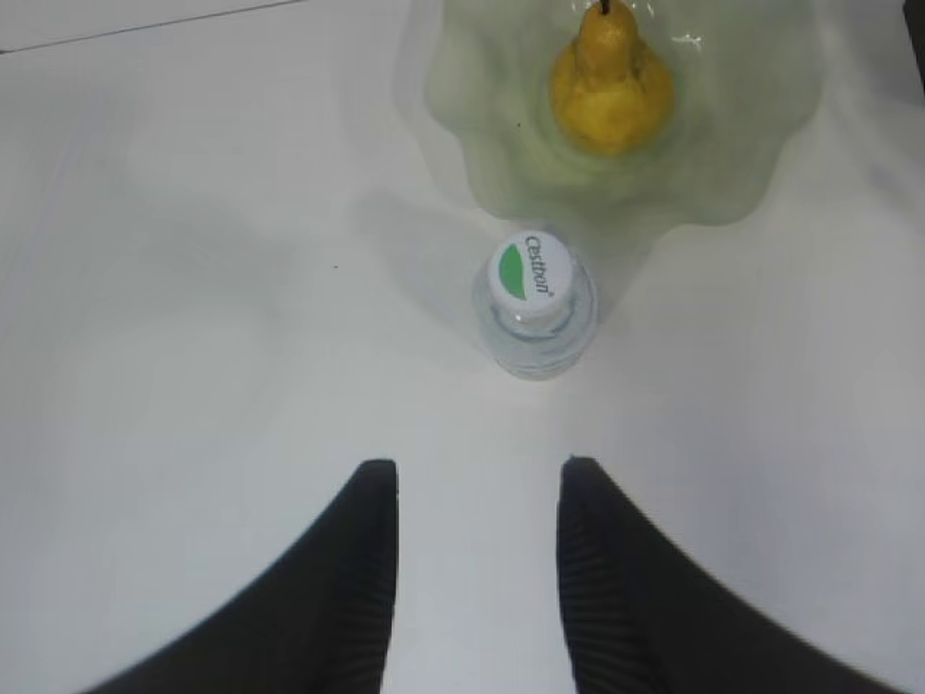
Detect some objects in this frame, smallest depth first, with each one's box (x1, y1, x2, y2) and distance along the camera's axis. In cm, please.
clear plastic water bottle: [474, 231, 598, 380], 26.1 cm
yellow pear: [549, 0, 674, 156], 39.3 cm
translucent green bowl: [425, 0, 821, 239], 42.9 cm

